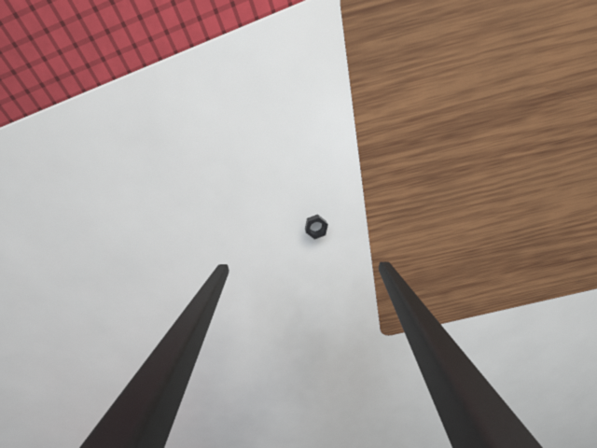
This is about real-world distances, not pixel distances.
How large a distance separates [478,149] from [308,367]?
0.304 m

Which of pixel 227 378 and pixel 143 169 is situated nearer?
pixel 143 169

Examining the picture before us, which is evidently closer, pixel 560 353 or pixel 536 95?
pixel 536 95

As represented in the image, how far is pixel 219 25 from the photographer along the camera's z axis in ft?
2.338

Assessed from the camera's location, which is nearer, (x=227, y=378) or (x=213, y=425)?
(x=227, y=378)

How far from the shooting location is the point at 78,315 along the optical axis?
0.227 m

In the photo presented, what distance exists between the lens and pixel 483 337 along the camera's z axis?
0.279 meters

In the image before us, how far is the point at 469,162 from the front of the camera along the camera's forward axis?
195 millimetres

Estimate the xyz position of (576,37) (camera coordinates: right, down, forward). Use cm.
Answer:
(21.4, -14.4, 16.6)

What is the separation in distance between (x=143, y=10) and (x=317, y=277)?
3.318ft

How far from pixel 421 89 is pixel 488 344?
0.328 m

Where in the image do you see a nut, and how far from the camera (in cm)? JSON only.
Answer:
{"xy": [318, 231], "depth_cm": 20.6}

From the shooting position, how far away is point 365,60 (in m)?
0.162

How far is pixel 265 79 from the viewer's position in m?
0.163

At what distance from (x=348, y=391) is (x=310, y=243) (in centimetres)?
23.8

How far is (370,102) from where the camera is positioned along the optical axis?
0.566 ft

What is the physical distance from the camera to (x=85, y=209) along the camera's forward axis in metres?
0.188

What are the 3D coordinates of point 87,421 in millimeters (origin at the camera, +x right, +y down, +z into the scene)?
(-282, 263, 287)
